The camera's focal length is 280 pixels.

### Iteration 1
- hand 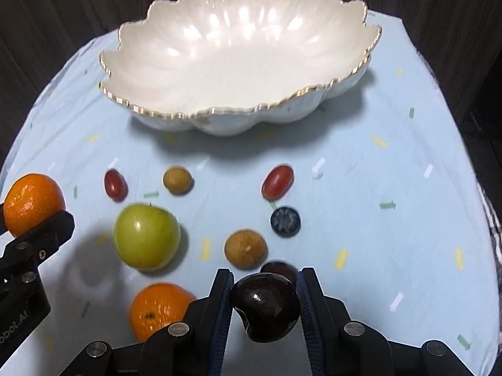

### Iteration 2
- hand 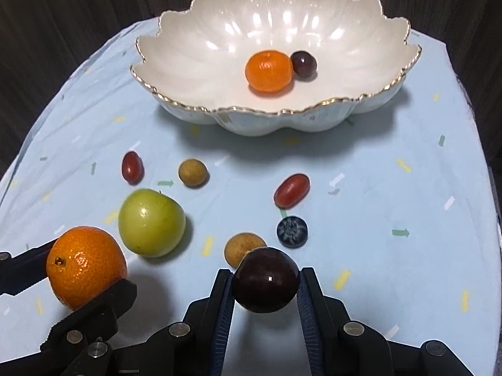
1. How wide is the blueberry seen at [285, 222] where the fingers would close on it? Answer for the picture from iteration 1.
22 millimeters
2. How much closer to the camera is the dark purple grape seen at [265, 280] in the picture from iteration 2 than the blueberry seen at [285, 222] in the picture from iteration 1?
85 millimeters
